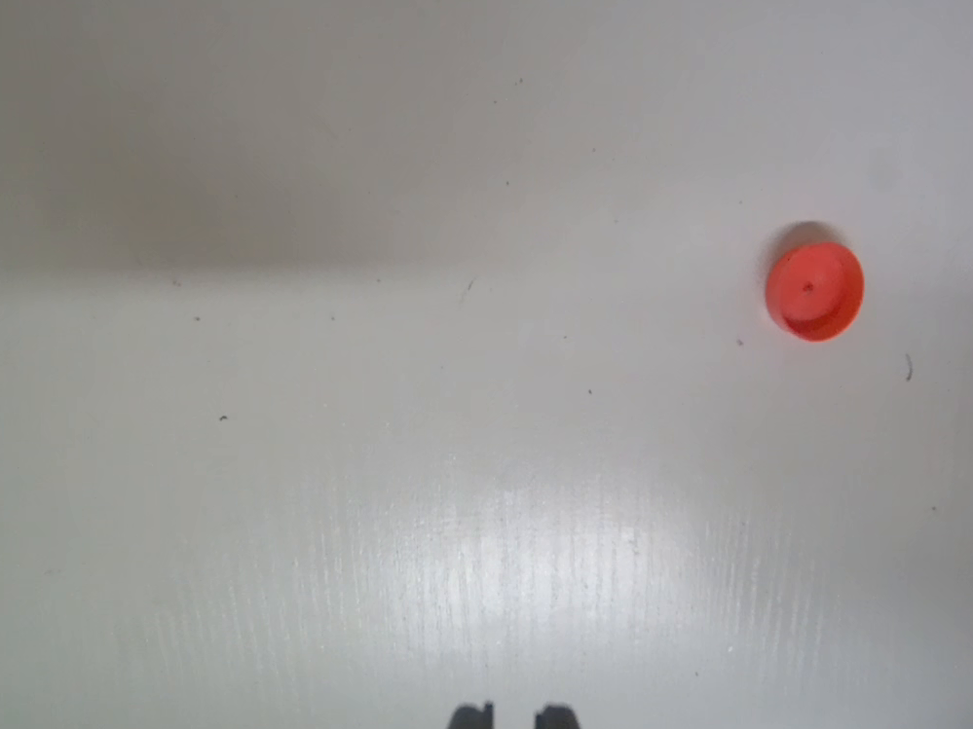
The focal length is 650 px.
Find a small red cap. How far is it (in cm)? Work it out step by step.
Pixel: (813, 286)
Edge pixels: (766, 291), (863, 291)
Size in the image = 863 - 766 = 97 px
Actual size ≈ 2.8 cm
Distance = focal length * actual size / size in the image = 650 * 2.8 / 97 = 18.8 cm
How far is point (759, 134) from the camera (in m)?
0.18
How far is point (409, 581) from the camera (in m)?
0.19
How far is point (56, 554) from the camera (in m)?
0.18
